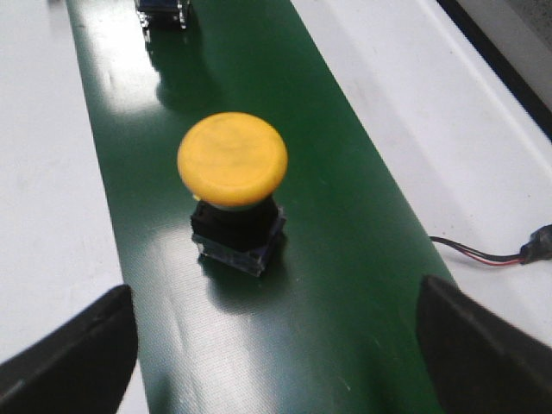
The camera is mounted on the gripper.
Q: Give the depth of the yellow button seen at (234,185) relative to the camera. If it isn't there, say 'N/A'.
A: The depth is 135 millimeters.
